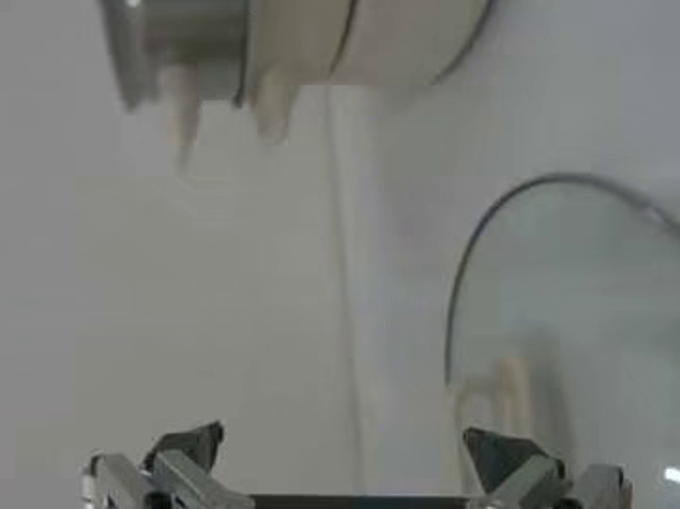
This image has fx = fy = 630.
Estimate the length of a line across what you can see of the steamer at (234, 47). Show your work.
Actual size ≈ 20.8 cm
Opposite edges: (108, 47), (468, 47)
Size in the image = 468 - 108 = 360 px
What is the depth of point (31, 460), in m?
0.696
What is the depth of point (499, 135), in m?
0.381
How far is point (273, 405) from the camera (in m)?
0.742
